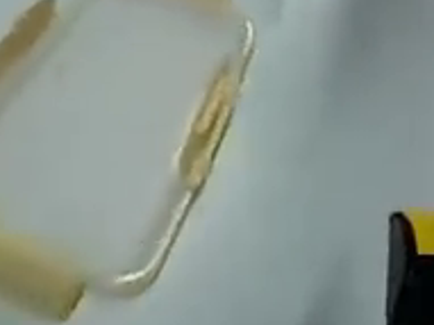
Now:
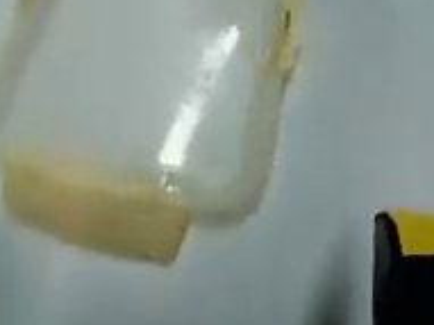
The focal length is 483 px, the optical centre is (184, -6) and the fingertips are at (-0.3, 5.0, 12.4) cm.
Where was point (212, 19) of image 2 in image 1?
[148, 129]
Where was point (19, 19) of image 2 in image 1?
out of view
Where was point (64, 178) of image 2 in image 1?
out of view
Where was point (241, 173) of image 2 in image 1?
[142, 256]
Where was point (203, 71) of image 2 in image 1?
[130, 170]
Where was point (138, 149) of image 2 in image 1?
[62, 223]
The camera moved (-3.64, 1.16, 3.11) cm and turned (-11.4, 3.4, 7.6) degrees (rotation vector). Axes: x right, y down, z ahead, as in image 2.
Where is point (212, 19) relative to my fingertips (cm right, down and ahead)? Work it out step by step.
In image 1: (148, 129)
Lens distortion: small
Corrected for the turn = (148, 129) rotated by (11.4, -3.4, -7.6) degrees = (132, 36)
Disparity in x = 132 - 212 = -80 px
Pixels from centre = 132 - 184 = -52 px
Depth = (focal length * move right - pixels from centre * move ahead) / disparity = (483 * (-3.64) - (-52) * 3.11) / (-80) = (-1758.12 - (-161.72)) / (-80) = -1596.4 / (-80) = 20.0 cm
Right of the camera = (x - centre x) * depth / focal length = (212 - 184) * 20.0 / 483 = 1.2 cm
Down from the camera = (y - centre y) * depth / focal length = (19 - (-6)) * 20.0 / 483 = 1.0 cm
Offset = (right, down, depth) - fingertips = (1.2, 1.0, 20.0) - (-0.3, 5.0, 12.4) = (1.5, -4.0, 7.6) cm
Is that point where the fingertips would close? no
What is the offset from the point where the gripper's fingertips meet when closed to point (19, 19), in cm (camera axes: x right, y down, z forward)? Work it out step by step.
In image 1: out of view, so can't triangulate
Depth by eye ~ 19.8 cm
Right of the camera ~ -7.1 cm
Down from the camera ~ 1.1 cm
Offset = (right, down, depth) - fingertips = (-7.1, 1.1, 19.8) - (-0.3, 5.0, 12.4) = (-6.8, -3.9, 7.4) cm
Is that point where the fingertips would close? no
